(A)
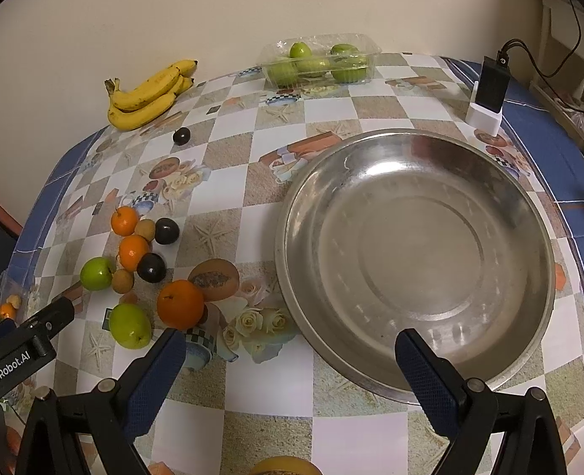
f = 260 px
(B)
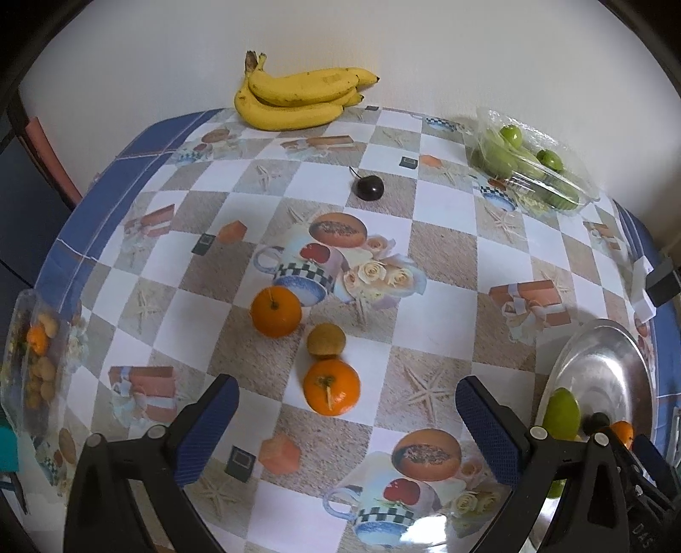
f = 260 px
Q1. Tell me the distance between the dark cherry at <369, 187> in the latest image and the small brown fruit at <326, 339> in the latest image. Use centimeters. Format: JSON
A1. {"estimate_cm": 15.2}

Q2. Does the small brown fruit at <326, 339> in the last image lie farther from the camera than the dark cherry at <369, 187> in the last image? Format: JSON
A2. {"estimate": false}

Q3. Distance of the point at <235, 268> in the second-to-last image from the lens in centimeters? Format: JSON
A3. {"estimate_cm": 21.8}

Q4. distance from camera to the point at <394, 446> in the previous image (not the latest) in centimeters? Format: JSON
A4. {"estimate_cm": 11.9}

